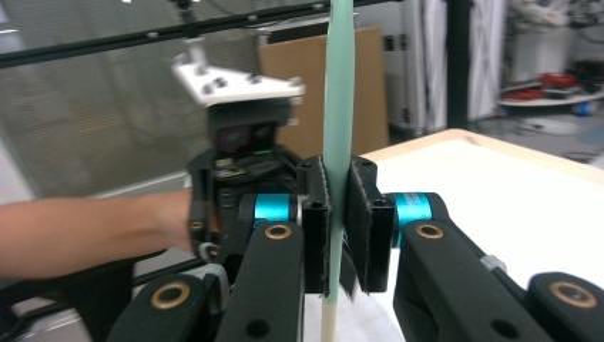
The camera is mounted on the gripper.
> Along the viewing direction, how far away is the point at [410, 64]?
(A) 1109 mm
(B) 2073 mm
B
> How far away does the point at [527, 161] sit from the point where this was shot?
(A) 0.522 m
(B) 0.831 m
A
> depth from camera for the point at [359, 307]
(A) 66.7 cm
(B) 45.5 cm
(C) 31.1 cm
C
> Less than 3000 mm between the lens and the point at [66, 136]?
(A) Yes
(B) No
A
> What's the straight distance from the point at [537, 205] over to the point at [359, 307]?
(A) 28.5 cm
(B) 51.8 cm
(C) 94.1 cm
A
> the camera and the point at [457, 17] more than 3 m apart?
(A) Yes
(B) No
B
